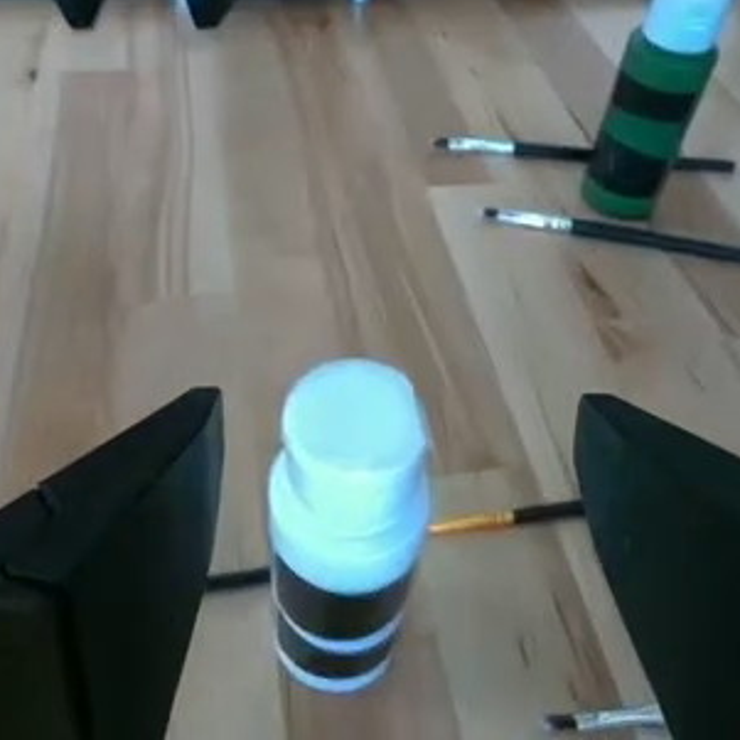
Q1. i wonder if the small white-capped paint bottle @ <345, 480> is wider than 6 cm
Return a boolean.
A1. false

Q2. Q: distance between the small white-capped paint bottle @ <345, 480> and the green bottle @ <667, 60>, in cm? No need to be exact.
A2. 23

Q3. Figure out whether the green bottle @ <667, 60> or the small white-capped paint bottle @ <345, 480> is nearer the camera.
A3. small white-capped paint bottle

